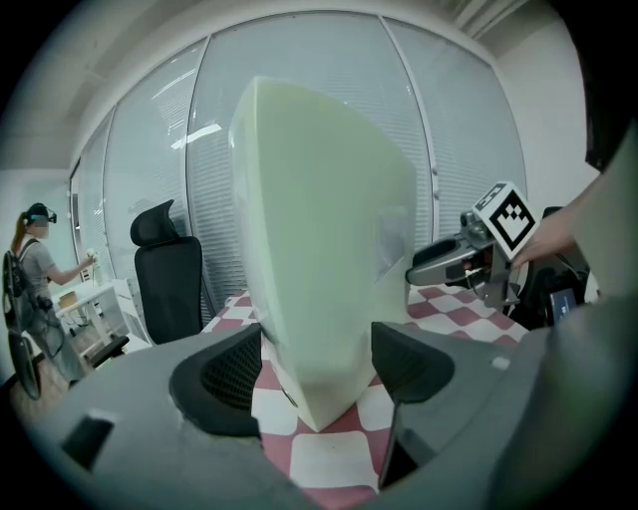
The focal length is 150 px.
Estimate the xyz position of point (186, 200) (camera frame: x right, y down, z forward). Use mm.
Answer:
(-605, -236, 533)

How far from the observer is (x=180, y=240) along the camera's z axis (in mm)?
491

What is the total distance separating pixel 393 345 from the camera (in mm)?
62

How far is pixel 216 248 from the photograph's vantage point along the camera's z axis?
1.995ft

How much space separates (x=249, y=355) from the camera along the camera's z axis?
64mm

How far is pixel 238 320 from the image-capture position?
1.285ft

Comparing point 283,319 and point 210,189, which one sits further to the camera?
point 210,189

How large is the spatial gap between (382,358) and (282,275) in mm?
72

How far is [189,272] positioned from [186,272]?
18mm

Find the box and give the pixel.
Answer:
(324, 249)

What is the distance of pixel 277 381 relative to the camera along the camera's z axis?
20.9cm

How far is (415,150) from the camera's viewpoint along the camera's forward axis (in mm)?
516

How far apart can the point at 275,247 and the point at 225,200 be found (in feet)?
2.184

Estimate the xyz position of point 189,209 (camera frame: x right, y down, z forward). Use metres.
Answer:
(-0.600, -0.198, 0.554)

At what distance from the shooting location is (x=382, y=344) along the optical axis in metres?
0.073

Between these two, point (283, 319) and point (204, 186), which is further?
point (204, 186)

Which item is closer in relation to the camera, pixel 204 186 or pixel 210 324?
pixel 210 324

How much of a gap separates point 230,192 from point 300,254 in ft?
2.160
